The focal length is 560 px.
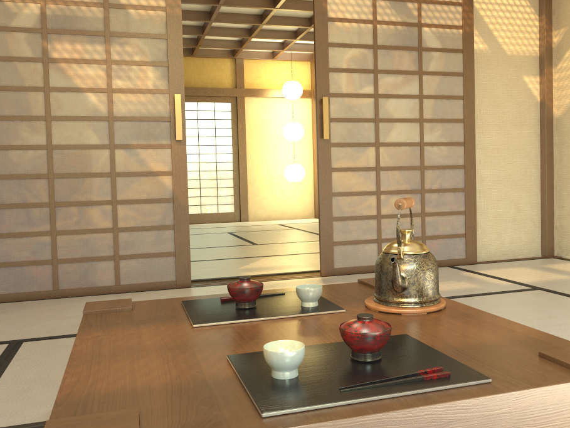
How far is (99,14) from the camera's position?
3.56 metres

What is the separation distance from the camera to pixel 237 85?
9824 mm

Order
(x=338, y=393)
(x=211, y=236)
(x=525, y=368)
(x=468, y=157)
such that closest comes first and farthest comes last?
(x=338, y=393), (x=525, y=368), (x=468, y=157), (x=211, y=236)

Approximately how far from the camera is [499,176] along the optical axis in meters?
4.56

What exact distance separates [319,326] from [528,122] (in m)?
3.95

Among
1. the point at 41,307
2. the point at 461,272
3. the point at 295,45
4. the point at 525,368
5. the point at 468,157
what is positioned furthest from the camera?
the point at 295,45

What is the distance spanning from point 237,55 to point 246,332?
29.7ft

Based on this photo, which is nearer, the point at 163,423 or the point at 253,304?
the point at 163,423

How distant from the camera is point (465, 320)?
135 centimetres

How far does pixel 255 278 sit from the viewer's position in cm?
408

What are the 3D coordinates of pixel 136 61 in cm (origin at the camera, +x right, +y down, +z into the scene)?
(-97, -100, 363)

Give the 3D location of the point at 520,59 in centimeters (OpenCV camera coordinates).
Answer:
(196, -128, 456)

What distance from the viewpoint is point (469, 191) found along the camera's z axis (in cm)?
436

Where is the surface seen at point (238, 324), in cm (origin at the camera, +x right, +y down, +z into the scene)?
(-11, 27, 138)

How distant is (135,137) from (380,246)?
1926mm

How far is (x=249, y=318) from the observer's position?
55.5 inches

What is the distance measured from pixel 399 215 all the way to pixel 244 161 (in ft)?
28.2

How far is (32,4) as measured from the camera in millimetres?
3452

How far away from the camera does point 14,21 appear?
11.2ft

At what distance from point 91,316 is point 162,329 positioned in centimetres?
28

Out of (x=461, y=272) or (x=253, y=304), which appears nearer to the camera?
(x=253, y=304)

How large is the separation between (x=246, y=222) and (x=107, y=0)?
6.38m

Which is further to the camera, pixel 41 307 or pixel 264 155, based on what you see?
pixel 264 155
